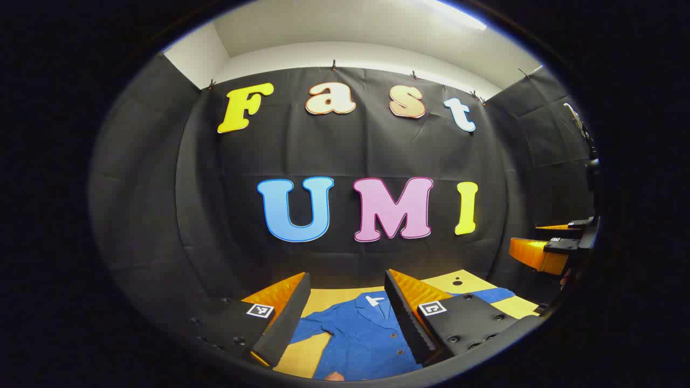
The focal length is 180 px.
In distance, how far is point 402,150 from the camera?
2.188 ft

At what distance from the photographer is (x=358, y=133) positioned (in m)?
0.66

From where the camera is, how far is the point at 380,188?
680 millimetres

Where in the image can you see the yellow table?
(302,359)

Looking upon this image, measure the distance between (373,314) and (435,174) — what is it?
674 millimetres

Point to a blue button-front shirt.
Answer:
(361, 337)

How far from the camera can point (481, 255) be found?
0.67 metres

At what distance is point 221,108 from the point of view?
24.23 inches

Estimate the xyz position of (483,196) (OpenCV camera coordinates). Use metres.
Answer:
(0.705, -0.007, 0.668)

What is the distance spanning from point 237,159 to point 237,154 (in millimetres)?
30

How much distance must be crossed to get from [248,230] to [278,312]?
0.74 meters

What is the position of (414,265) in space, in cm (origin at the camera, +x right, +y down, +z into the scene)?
(33.4, 36.6, 71.4)

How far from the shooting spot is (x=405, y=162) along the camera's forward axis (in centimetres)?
67.1

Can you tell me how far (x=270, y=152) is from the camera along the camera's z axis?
66.2cm

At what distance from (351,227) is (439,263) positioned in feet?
1.65

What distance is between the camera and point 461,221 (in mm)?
680
